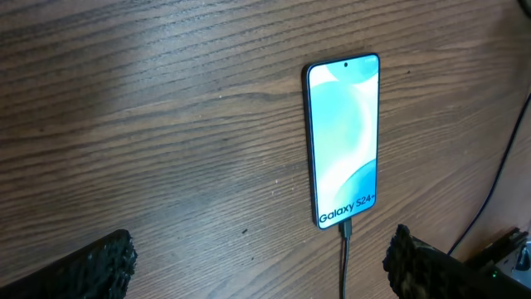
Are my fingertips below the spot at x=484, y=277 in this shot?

no

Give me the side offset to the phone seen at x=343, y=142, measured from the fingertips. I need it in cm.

right 7.0 centimetres

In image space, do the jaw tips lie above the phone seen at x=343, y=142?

no

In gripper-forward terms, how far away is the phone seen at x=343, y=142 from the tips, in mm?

149 millimetres

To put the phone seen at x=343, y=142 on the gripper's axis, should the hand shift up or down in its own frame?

down

